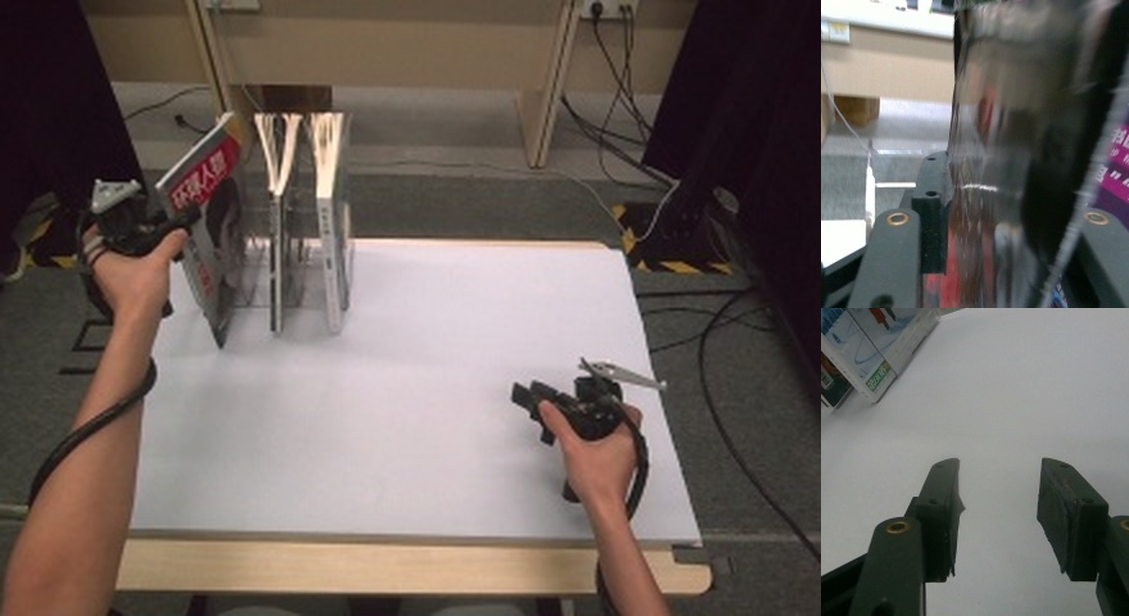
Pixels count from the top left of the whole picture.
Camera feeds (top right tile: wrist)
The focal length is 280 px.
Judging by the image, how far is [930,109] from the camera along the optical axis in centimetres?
219.9

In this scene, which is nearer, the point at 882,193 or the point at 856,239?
the point at 882,193

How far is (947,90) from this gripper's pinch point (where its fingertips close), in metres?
1.421

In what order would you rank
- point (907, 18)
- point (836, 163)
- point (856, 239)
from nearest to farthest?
point (856, 239) → point (907, 18) → point (836, 163)

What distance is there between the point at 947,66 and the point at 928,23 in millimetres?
226

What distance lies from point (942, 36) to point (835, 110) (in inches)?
33.17

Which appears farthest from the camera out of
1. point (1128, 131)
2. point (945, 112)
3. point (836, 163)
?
point (945, 112)

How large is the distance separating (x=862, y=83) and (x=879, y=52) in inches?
7.32

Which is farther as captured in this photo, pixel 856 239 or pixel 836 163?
pixel 836 163

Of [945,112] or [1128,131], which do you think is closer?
[1128,131]

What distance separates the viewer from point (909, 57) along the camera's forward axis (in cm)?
131.9

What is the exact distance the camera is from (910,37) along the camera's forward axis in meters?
1.267

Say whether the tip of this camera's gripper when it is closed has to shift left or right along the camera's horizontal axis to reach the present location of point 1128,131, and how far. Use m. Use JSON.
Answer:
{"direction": "right", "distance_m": 0.087}

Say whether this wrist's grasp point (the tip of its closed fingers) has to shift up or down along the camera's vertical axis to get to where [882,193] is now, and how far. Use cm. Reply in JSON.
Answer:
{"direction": "down", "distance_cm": 3.2}

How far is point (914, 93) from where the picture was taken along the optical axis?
1441 millimetres

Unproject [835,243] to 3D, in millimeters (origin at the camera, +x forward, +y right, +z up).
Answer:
(302, -157, -101)

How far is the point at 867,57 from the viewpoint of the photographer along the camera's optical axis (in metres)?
1.273

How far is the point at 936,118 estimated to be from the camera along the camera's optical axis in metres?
2.105

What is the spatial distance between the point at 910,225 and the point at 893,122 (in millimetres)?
1930

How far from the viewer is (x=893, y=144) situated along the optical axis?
5.526 ft

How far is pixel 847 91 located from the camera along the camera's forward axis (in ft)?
4.439

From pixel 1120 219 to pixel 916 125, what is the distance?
1.873 metres

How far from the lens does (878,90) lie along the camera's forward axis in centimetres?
138.6

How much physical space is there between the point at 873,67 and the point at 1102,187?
4.389ft

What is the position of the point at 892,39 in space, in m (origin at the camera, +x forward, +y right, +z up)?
(1.252, -0.381, 0.528)

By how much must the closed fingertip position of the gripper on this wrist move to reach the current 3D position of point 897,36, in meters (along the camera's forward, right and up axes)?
(1.137, -0.359, 0.546)

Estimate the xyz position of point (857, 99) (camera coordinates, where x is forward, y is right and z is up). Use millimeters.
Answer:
(1650, -717, 333)
